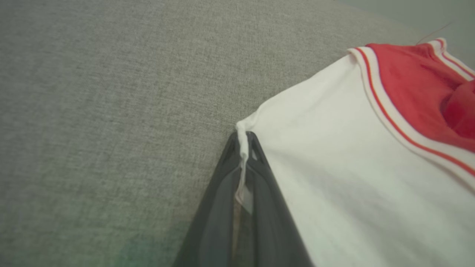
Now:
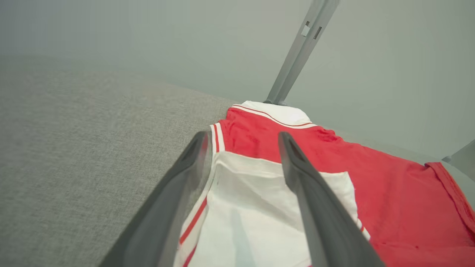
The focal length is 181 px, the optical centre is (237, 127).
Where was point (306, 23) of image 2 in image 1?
out of view
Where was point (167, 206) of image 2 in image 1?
on the gripper
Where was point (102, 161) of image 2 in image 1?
[147, 21]
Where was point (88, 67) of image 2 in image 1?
out of view
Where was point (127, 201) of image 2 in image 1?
[186, 60]
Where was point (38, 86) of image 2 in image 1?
out of view
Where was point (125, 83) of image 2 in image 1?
out of view
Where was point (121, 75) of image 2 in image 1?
out of view
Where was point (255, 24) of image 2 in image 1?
out of view
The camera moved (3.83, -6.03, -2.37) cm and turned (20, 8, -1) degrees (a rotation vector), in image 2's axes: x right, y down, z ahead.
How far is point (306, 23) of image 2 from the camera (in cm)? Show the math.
Same point in image 1: out of view, so can't triangulate
Depth by eye ~ 49.3 cm
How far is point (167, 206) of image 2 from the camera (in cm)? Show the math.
Same point in image 1: it moves with the camera, so can't triangulate
Depth by eye ~ 6.4 cm
